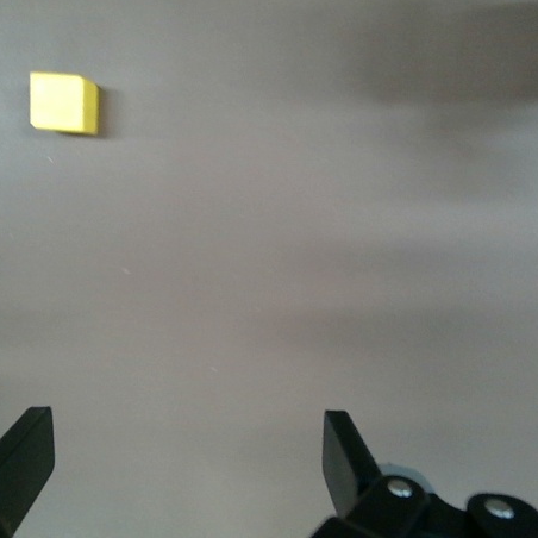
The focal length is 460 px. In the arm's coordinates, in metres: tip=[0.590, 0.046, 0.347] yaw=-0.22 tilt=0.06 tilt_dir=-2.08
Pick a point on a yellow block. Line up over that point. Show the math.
Yellow block: at (62, 98)
Going straight down, the gripper lands at: (215, 254)
Error right in the picture ≈ -0.138 m
Error up in the picture ≈ 0.160 m
Picture right, in the arm's axes = (cos(yaw), sin(yaw)) = (cos(-0.22), sin(-0.22)) = (0.976, -0.218)
Picture up, in the arm's axes = (-sin(yaw), cos(yaw)) = (0.218, 0.976)
Move = error right × picture right + error up × picture up = -0.138 × (0.976, -0.218) + 0.160 × (0.218, 0.976) = (-0.100, 0.186) m
Target = tip + move = (0.590, 0.046) + (-0.100, 0.186) = (0.490, 0.232) m
Distance to move = √((-0.100)² + 0.186²) = 0.211 m
Lined up before the move (within 0.02 m)? 0.211 ≥ 0.02, so no
